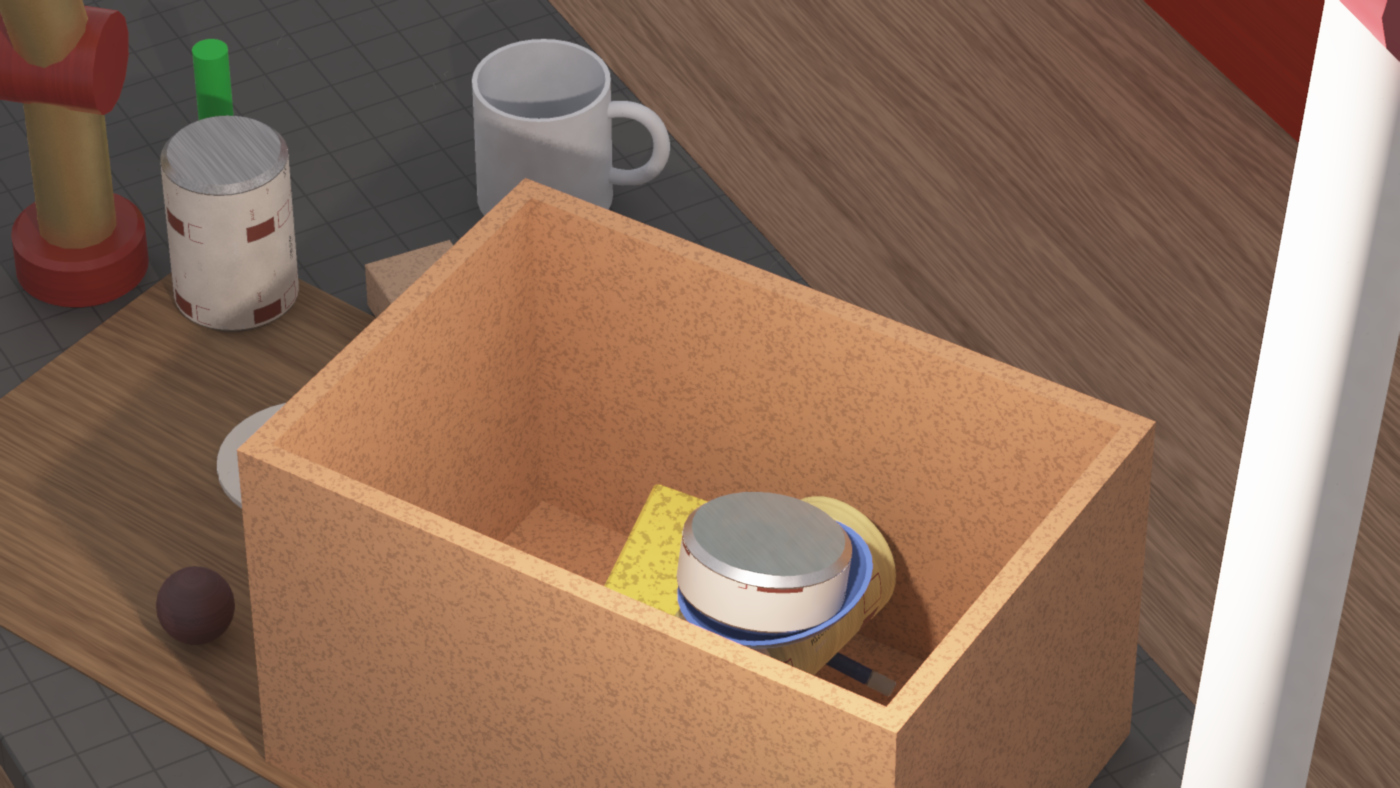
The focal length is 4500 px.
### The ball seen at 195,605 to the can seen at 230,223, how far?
approx. 0.9 ft

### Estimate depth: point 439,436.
approx. 7.9 ft

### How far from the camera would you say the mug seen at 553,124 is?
approx. 8.8 ft

